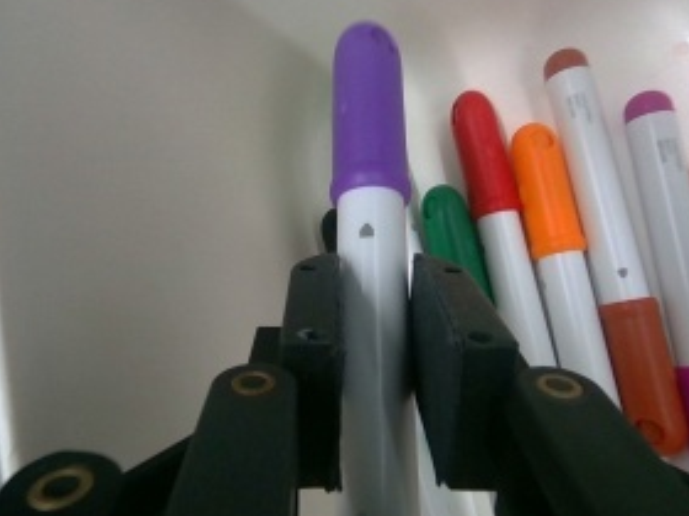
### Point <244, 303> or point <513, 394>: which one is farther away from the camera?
point <244, 303>

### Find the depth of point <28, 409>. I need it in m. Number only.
0.067

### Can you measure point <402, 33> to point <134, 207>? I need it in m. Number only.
0.120

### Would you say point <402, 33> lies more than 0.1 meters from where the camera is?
yes

